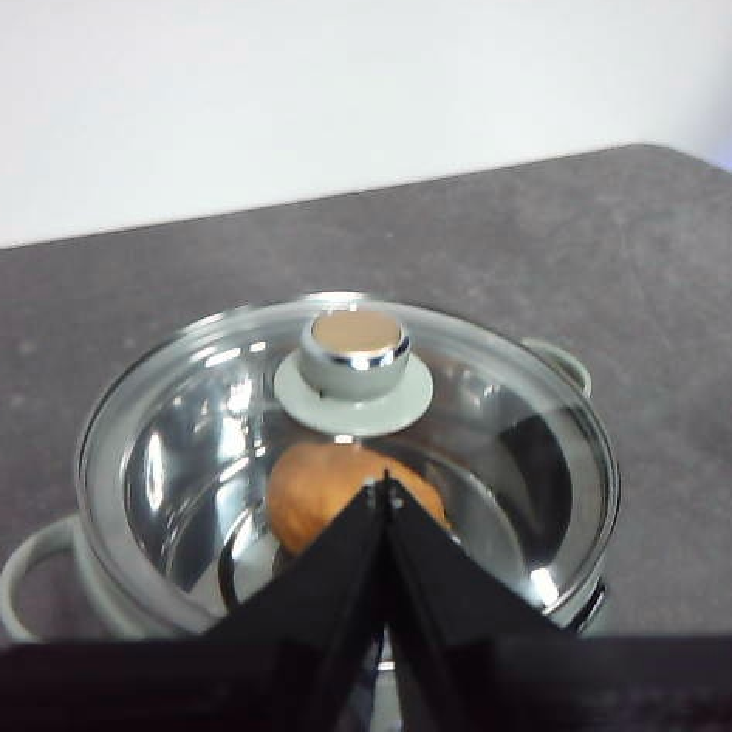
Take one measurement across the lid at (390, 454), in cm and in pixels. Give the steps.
True size ≈ 24.4 cm
Edge pixels: (80, 471), (607, 443)
Size in pixels = √((607 − 80)² + (471 − 443)²) = 528 px
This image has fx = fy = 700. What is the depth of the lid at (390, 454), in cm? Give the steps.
Depth = focal length × true size ÷ size in pixels = 700 × 24.4 ÷ 528 = 32.3 cm
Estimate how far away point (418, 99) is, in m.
0.876
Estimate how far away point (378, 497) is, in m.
0.121
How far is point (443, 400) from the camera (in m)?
0.409
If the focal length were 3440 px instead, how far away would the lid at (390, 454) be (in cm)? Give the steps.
Depth = focal length × true size ÷ size in pixels = 3440 × 24.4 ÷ 528 = 159.0 cm
